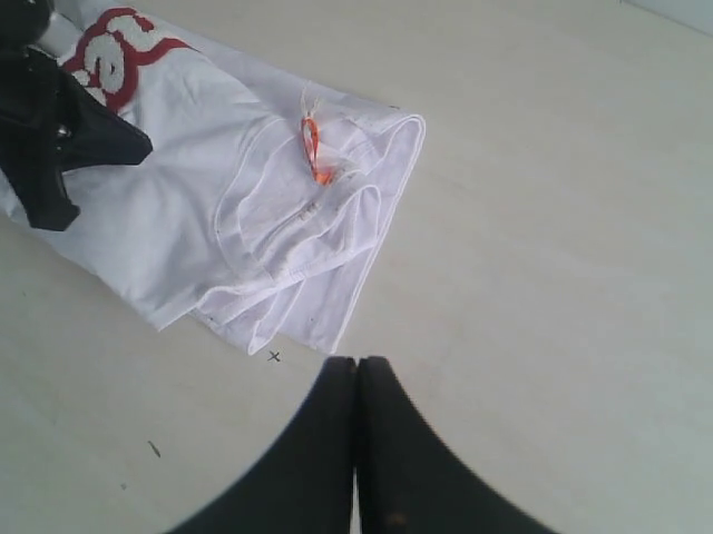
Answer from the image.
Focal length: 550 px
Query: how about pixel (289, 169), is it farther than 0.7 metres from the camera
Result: no
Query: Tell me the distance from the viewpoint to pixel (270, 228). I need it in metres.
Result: It's 0.422 metres away.
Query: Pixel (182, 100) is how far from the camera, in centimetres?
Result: Depth: 45.6 centimetres.
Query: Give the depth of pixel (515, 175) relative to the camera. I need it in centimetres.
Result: 41.8 centimetres from the camera.
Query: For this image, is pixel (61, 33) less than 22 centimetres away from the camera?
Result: no
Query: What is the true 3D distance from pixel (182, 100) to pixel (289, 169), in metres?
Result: Straight line: 0.109 metres.
